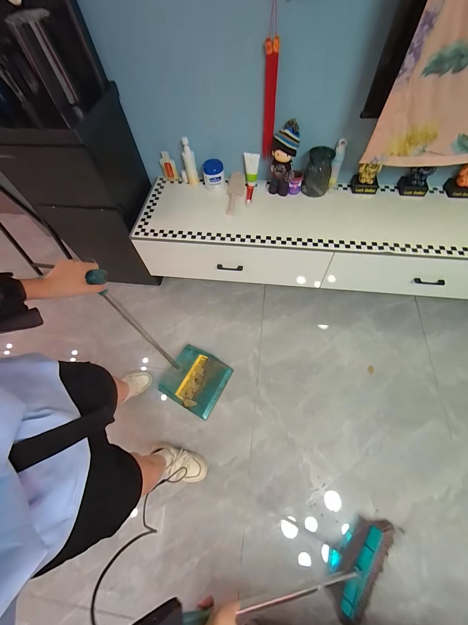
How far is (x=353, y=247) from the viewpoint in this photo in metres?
0.935

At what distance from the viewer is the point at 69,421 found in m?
0.388

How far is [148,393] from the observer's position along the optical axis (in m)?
1.206

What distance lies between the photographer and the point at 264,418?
3.636ft

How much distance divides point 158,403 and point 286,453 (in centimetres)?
60.4

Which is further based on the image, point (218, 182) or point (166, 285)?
point (166, 285)

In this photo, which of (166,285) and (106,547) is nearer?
(106,547)

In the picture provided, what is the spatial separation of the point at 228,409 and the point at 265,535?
0.436 meters

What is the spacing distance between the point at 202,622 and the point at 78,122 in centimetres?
126.6

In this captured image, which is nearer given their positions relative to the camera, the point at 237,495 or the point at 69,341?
the point at 237,495

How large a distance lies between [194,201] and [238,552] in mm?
1351

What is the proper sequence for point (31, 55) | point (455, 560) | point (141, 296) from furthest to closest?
point (141, 296), point (455, 560), point (31, 55)

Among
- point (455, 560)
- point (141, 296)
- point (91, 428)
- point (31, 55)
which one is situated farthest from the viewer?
point (141, 296)

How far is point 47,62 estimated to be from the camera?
68.1 cm

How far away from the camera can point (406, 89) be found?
0.682 meters

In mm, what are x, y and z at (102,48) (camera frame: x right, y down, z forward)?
(-413, -833, 773)

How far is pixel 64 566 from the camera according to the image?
904 millimetres

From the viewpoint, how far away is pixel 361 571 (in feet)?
2.548

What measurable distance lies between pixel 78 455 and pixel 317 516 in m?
0.936

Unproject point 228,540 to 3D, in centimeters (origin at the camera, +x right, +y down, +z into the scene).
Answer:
(-1.6, 76.9, 88.0)

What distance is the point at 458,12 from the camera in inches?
21.40

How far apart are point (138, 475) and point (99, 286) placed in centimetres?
41.5

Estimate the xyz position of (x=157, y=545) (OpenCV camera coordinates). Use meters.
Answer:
(-0.263, 0.796, 0.897)
